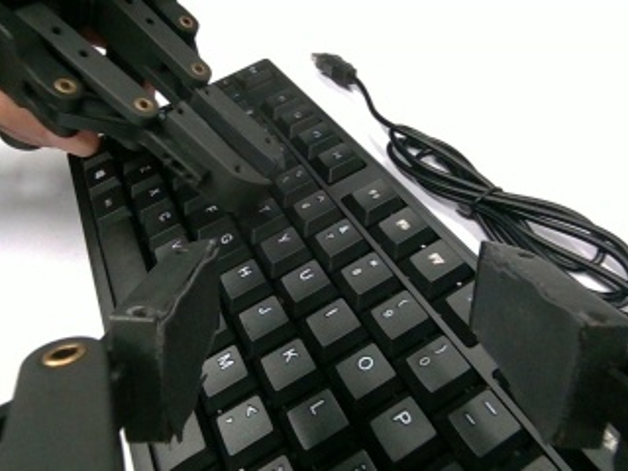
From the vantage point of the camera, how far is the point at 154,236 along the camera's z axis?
178mm

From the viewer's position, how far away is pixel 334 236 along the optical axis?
0.160 m

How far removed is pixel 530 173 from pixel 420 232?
7.5cm

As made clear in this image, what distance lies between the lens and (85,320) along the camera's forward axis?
0.581ft

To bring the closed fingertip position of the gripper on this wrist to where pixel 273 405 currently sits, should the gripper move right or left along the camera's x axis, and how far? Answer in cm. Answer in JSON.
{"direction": "left", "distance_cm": 1.9}

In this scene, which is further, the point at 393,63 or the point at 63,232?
the point at 393,63

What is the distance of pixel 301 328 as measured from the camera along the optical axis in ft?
0.473

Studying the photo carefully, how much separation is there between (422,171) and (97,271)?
0.147 metres

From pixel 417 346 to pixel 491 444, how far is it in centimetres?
3.3

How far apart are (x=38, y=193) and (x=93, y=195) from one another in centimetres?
5.9

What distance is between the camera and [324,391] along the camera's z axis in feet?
0.412

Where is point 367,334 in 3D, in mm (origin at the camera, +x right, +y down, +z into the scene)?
(17, 32, 138)

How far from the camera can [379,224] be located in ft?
0.522

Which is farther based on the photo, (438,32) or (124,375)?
(438,32)

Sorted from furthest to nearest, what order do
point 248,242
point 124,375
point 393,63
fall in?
point 393,63, point 248,242, point 124,375

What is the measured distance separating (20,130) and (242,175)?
0.090 metres

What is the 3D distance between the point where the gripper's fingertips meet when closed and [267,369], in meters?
0.045

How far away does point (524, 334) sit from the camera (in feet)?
0.262

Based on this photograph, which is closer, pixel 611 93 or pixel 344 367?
pixel 344 367

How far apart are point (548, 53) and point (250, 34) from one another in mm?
200

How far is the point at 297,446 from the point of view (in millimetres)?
119

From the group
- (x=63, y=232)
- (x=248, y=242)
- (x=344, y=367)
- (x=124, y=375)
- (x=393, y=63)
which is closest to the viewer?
(x=124, y=375)

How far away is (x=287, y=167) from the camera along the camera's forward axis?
0.190 m

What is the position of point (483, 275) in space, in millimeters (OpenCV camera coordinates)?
(37, 9, 93)

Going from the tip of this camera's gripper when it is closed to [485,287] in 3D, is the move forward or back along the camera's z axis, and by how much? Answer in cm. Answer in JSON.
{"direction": "back", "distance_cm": 2.0}

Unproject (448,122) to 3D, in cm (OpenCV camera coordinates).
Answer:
(7.0, -5.8, 22.3)

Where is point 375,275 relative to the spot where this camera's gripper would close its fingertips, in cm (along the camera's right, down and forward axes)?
(1.5, 0.7, 3.4)
